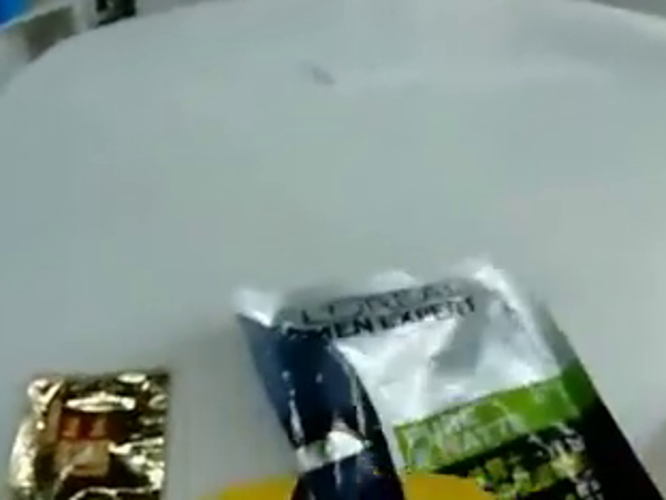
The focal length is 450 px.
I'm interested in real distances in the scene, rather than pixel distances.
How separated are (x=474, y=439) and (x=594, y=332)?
0.241 ft

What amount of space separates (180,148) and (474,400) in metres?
0.240

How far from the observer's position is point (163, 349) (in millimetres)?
163

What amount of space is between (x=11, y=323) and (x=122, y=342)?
0.070 metres

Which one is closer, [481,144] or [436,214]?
[436,214]

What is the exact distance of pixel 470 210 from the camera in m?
0.219

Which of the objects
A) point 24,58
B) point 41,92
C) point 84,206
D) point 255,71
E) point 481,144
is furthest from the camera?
point 24,58

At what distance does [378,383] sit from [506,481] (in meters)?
0.053

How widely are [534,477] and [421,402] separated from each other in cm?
4.4

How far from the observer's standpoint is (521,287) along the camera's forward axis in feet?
0.586

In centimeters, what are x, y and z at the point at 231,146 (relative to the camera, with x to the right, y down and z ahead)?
(-6.5, -6.7, 28.2)

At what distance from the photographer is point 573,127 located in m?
0.296

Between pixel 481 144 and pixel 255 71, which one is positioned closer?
pixel 481 144

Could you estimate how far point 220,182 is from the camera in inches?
9.80

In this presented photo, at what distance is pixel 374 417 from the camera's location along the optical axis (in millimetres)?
133

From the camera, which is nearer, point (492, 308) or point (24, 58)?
point (492, 308)

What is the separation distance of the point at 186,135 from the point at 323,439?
0.241 metres

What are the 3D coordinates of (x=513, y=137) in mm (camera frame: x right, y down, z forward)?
(120, -76, 280)

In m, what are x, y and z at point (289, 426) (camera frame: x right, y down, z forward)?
(-0.014, 0.055, 0.134)

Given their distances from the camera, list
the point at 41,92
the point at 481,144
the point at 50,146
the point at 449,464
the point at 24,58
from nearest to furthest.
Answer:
the point at 449,464
the point at 481,144
the point at 50,146
the point at 41,92
the point at 24,58

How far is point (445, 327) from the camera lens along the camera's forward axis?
0.526ft

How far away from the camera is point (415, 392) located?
0.141 metres

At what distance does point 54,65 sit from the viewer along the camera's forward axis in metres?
0.562
